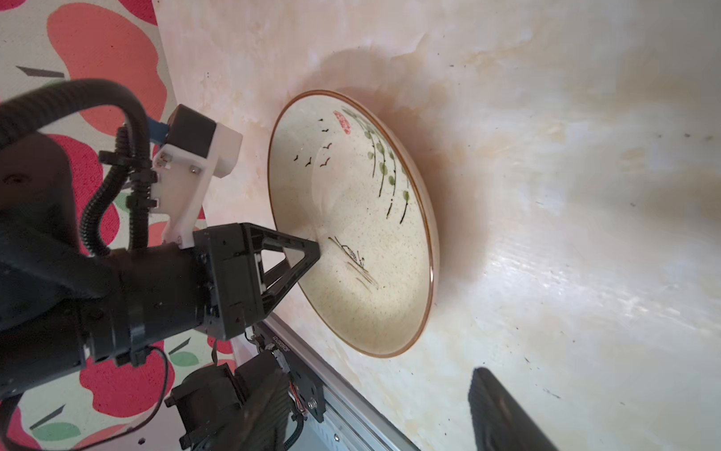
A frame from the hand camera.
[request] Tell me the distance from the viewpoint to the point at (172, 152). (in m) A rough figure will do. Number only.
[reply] 0.21
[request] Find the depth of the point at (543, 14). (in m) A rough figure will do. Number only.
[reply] 0.11
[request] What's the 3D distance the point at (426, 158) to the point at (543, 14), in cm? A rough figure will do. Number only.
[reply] 8
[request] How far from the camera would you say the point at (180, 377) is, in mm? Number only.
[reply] 707
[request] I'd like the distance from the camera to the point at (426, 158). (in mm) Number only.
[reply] 173
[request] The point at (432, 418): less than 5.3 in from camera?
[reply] no
